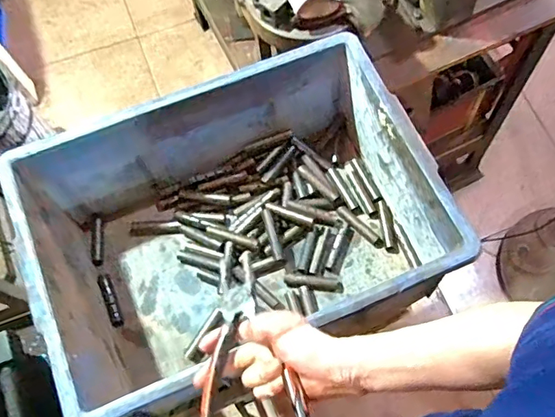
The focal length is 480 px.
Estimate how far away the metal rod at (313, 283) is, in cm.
69.1
